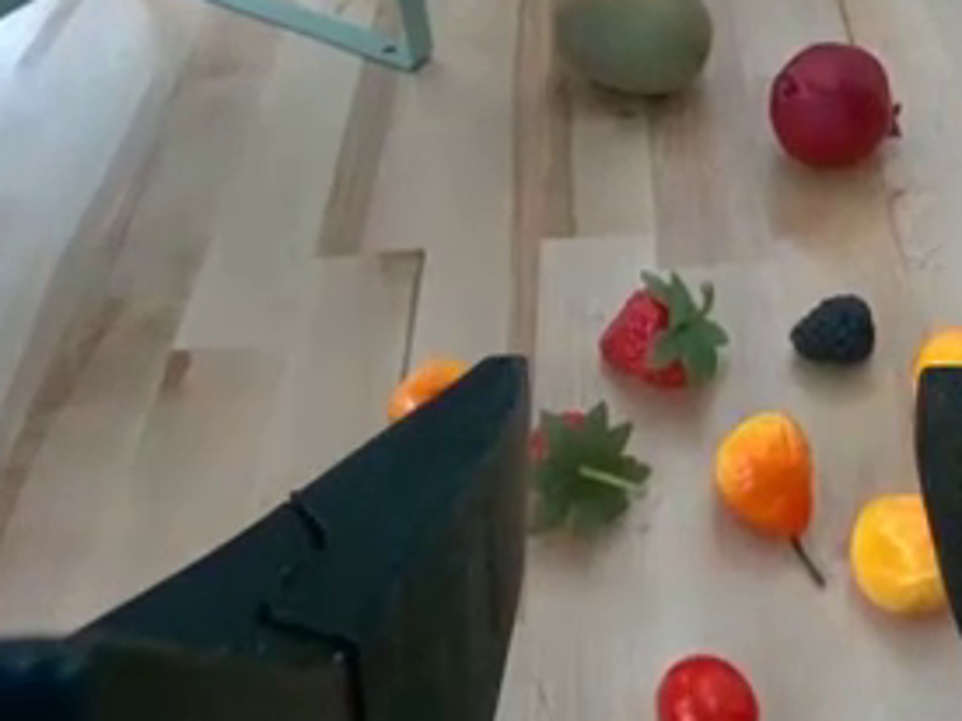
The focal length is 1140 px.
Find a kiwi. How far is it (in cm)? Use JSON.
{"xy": [631, 12], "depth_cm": 46.8}
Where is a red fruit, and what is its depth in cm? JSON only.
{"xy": [834, 113], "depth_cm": 42.4}
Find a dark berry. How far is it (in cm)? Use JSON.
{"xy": [834, 337], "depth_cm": 36.4}
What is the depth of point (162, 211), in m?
0.460
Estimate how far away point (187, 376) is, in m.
0.391
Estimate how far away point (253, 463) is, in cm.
36.2
